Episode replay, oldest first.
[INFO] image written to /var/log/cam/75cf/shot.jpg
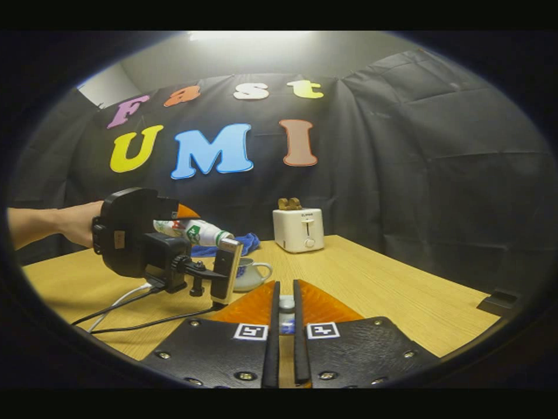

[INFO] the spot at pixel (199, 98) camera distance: 81.9 centimetres
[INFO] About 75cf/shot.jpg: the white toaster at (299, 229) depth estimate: 55.2 centimetres
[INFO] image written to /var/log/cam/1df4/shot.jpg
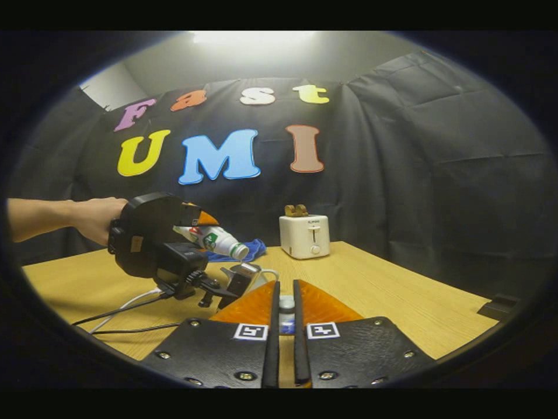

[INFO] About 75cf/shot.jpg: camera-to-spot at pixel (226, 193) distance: 76.8 centimetres
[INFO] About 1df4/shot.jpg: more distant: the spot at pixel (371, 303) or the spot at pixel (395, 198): The spot at pixel (395, 198)
